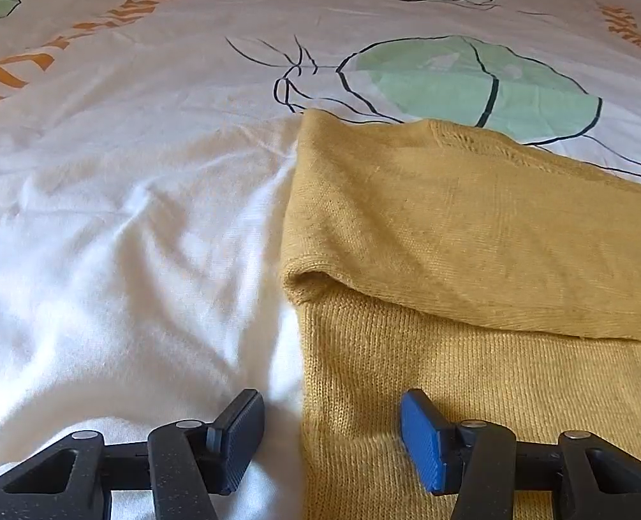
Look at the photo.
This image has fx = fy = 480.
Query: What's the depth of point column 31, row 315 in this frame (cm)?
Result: About 15.4 centimetres
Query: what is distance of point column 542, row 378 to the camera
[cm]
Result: About 14.6 centimetres
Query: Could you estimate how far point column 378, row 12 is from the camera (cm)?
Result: About 56.2 centimetres
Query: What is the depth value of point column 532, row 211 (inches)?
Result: About 8.6 inches
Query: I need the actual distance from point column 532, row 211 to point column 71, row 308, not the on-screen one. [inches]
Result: About 8.2 inches
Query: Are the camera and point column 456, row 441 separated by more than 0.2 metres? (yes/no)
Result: No
